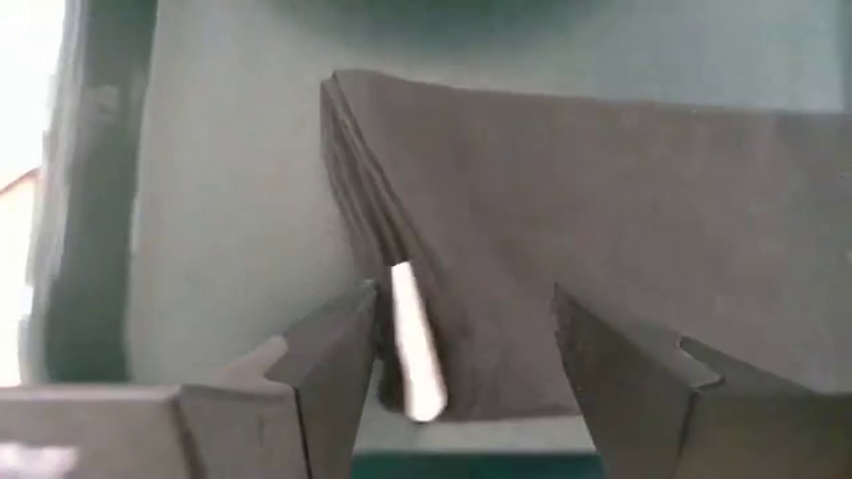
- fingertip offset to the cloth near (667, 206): 85 mm to the right, 8 mm up and 68 mm forward.
